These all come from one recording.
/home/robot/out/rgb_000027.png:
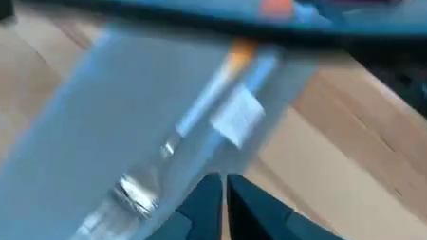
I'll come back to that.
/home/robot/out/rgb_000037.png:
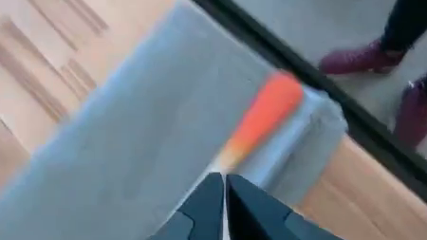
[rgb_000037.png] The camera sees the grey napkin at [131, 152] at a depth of 0.17 meters.
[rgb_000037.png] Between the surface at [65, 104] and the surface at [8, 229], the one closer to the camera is the surface at [8, 229].
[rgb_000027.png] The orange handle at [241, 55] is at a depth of 0.21 meters.
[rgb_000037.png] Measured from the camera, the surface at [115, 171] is 0.17 meters away.
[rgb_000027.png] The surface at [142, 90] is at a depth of 0.21 meters.
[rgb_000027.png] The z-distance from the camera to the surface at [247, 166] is 0.19 meters.
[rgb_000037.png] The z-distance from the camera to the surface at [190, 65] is 0.19 meters.
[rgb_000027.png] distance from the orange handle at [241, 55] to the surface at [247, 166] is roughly 0.07 meters
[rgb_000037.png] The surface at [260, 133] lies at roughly 0.17 meters from the camera.
